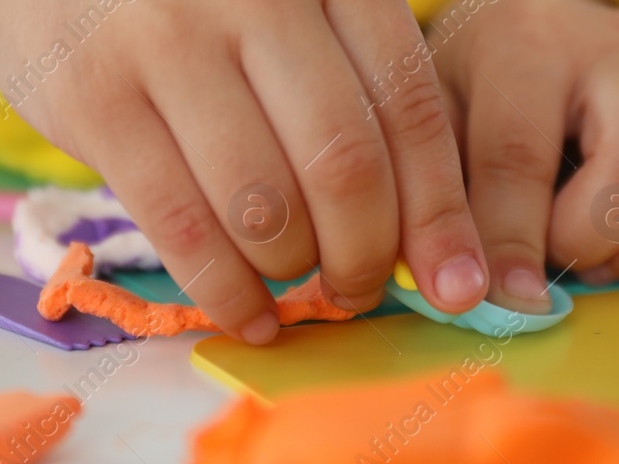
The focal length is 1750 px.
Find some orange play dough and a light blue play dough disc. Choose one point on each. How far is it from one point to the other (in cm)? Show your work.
Orange play dough: pixel (159, 314), depth ≈ 30.9 cm
Light blue play dough disc: pixel (489, 313), depth ≈ 31.0 cm
Offset in the image plane ≈ 5.8 cm
Depth offset = 31.0 - 30.9 = 0.1 cm
Straight-line distance = √(offset in the image plane² + depth offset²) = √(5.8² + 0.1²) = 5.8 cm
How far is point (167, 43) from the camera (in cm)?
28.7
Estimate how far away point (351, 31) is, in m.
0.296
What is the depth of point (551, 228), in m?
0.348
